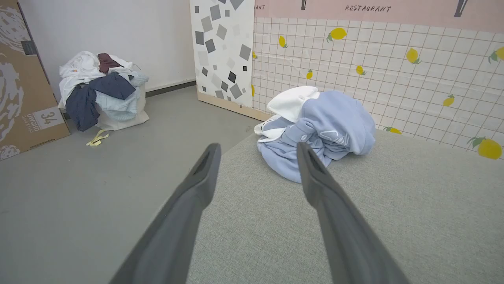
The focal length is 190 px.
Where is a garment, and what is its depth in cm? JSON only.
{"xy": [324, 119], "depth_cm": 30.5}
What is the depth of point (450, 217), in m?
0.24
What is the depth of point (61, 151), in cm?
101.4
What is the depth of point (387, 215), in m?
0.25
